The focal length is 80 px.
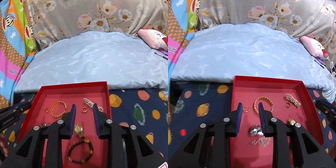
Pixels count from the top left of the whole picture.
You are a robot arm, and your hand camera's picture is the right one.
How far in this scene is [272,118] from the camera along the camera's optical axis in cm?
7.8

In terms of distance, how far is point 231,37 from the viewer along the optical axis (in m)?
0.453

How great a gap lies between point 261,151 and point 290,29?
1.130 meters

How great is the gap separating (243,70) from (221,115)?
0.153 metres

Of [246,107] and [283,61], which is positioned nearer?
[246,107]

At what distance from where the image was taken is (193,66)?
0.220 m

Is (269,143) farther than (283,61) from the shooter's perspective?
No

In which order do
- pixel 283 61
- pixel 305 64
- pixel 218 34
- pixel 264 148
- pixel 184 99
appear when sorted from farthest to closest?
pixel 218 34 → pixel 305 64 → pixel 283 61 → pixel 184 99 → pixel 264 148

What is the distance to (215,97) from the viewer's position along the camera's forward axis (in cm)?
21.0

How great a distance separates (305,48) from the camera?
728 mm

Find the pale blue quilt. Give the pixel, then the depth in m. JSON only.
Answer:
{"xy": [245, 51], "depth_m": 0.335}

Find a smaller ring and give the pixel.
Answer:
[245, 109]

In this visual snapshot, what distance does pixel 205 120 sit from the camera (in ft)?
0.526

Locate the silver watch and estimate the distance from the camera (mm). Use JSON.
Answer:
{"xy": [255, 130], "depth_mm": 158}

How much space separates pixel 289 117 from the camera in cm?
20.4

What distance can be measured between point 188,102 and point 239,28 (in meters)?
0.772

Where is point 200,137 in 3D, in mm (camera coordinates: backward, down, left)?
(-45, 44, 42)

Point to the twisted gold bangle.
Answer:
[262,103]

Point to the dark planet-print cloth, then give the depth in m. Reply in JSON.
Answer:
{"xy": [203, 103], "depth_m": 0.191}

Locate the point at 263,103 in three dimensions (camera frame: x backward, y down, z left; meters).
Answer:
(-0.223, 0.057, -0.034)

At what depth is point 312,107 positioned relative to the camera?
0.188 meters

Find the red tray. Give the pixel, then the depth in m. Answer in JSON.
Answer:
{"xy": [299, 86], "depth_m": 0.262}

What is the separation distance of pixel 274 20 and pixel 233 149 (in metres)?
1.074
